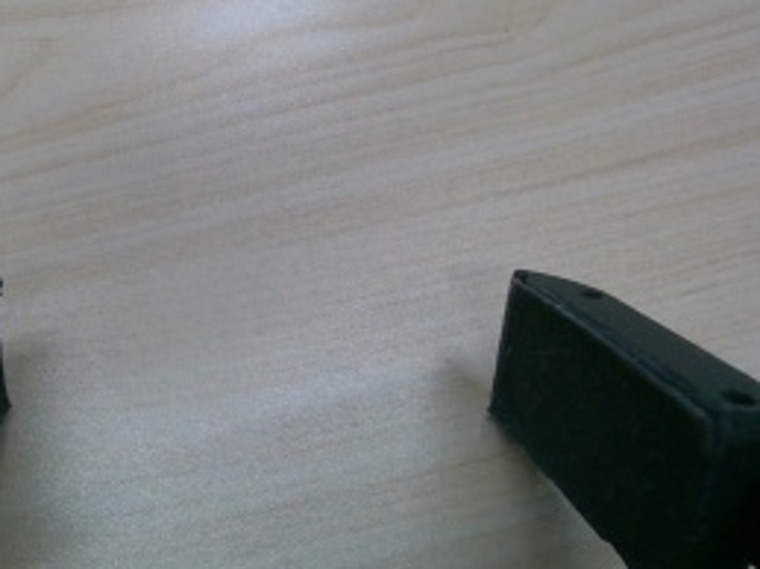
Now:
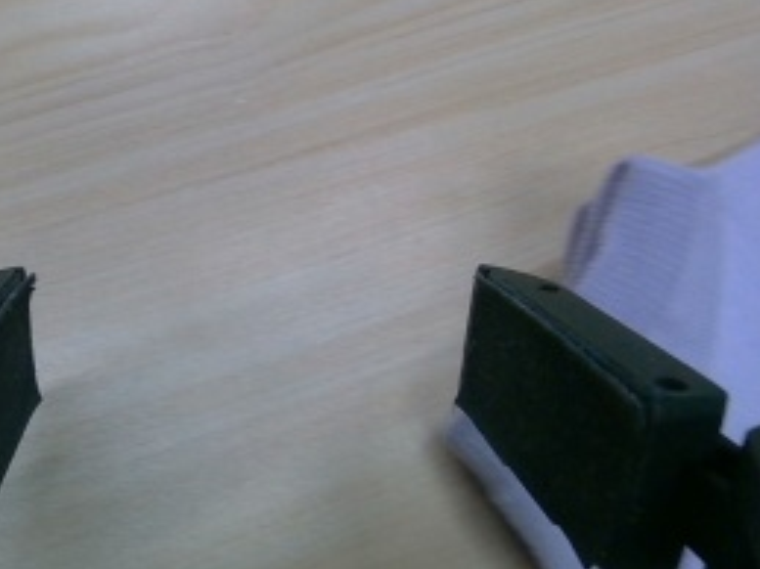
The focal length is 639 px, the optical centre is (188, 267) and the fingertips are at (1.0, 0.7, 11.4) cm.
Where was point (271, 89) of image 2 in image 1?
[567, 92]
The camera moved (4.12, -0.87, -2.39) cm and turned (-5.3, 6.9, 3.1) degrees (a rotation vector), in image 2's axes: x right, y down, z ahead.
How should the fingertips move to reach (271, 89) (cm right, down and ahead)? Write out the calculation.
Match in image 1: (567, 92)
Lens distortion: small
Corrected for the turn = (567, 92) rotated by (5.3, -6.9, -3.1) degrees = (468, 22)
Disparity in x = 468 − 271 = 197 px
Pixels from centre = 468 − 188 = 280 px
Depth = (focal length × move right − pixels from centre × move ahead) ÷ disparity = (639 × 4.12 − 280 × (-2.39)) ÷ 197 = (2632.68 − (-669.2)) ÷ 197 = 3301.88 ÷ 197 = 16.8 cm
Right of the camera = (x − centre x) × depth ÷ focal length = (271 − 188) × 16.8 ÷ 639 = 2.2 cm
Down from the camera = (y − centre y) × depth ÷ focal length = (89 − 267) × 16.8 ÷ 639 = -4.7 cm
From the fingertips = (right, down, depth) − fingertips = (2.2, -4.7, 16.8) − (1.0, 0.7, 11.4) = (1.2, -5.4, 5.4) cm
Would closing now pinch that exact spot? no
